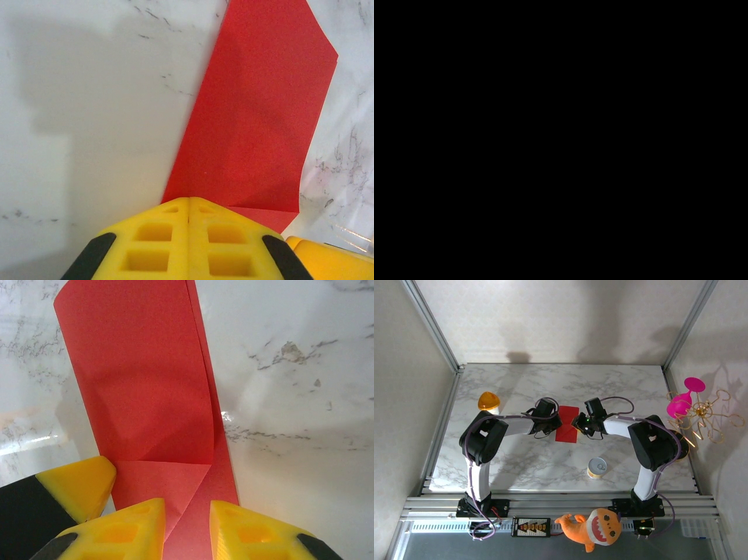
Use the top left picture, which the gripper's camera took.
How far forward is the paper near (257, 117), measured from the fingertips along where the gripper points? A rough figure will do. Reply in plain English. The along-axis distance from the fingertips to the paper near (257, 117) works out to 3 centimetres.
What's the planar correction from the current tool axis to the paper near (257, 117)? A rough figure will do. Reply in plain English. The alignment correction needed for the paper near (257, 117) in the gripper's frame is 3 centimetres right and 3 centimetres up.
